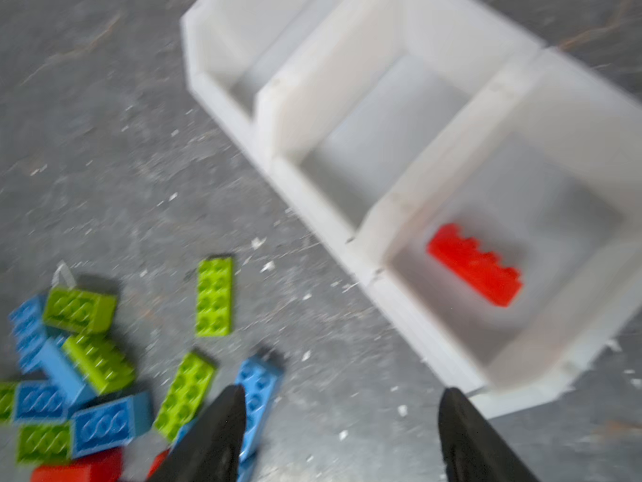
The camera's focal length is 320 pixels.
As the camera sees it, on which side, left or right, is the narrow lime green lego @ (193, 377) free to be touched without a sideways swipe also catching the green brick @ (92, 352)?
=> right
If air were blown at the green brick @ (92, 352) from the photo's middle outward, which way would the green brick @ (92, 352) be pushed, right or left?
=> left
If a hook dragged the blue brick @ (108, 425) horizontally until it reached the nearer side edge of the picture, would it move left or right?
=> left
